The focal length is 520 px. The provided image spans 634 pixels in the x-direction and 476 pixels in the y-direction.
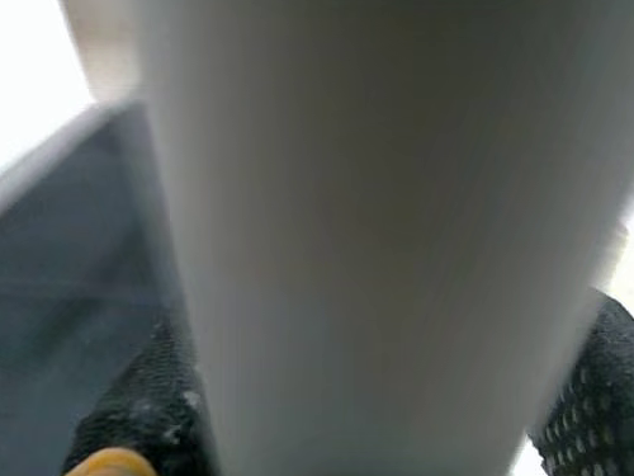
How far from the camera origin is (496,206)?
1.98 inches

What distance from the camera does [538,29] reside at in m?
0.045

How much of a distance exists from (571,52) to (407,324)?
32 mm

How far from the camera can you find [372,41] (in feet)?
0.155

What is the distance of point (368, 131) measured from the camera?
49 millimetres

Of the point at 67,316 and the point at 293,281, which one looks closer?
the point at 293,281

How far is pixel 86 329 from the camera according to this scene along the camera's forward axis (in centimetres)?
30.0

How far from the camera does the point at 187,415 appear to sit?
0.062m

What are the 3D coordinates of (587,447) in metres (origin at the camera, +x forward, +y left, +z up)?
(0.063, -0.034, -0.026)

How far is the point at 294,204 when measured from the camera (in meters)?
0.053

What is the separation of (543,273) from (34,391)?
0.279 meters

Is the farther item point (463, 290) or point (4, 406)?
point (4, 406)

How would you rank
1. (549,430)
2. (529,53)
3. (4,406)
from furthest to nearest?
(4,406) → (549,430) → (529,53)

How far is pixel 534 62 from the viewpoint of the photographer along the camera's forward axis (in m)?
0.046

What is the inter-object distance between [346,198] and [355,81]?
1.1 centimetres

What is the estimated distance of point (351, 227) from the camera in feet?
0.174

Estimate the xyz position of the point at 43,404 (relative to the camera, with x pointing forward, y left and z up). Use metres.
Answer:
(0.258, 0.136, -0.083)

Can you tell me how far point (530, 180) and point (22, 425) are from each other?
0.898ft

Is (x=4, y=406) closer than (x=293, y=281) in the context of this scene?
No

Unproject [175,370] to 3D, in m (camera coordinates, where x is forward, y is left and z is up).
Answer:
(0.065, 0.018, -0.017)

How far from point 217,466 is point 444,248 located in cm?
4.1

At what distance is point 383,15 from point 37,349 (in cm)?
30.2

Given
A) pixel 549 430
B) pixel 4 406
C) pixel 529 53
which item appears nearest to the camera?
pixel 529 53
